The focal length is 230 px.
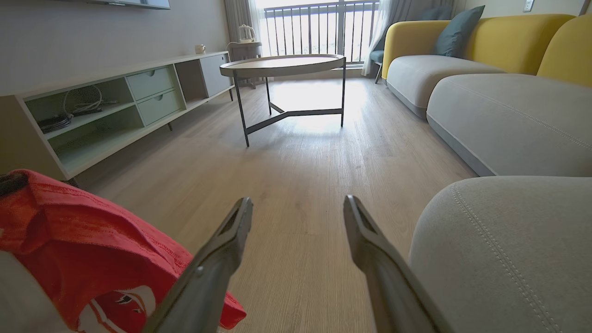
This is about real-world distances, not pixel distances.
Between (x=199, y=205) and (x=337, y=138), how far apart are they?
35.03 inches

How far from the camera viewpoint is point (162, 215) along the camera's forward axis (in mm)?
941

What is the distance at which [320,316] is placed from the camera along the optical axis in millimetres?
543

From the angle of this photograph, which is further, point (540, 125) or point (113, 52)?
point (113, 52)

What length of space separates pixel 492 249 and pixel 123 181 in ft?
4.912

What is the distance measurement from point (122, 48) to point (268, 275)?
75.06 inches

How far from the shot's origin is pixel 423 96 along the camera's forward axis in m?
1.495

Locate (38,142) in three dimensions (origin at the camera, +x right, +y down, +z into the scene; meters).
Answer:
(-1.014, -0.089, 0.857)

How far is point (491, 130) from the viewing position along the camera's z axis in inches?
32.77

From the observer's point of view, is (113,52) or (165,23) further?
(165,23)

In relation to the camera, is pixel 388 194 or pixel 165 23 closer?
pixel 388 194

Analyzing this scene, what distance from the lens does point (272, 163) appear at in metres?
1.243

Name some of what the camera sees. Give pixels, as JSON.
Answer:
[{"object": "red clothing", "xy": [69, 231]}]

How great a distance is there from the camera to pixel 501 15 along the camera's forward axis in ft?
6.309

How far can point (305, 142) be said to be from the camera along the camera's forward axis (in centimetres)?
143.5

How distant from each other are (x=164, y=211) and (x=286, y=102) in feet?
5.245

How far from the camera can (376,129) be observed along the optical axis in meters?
1.506

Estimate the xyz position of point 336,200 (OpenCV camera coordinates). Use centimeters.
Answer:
(16.6, 14.4, 91.9)
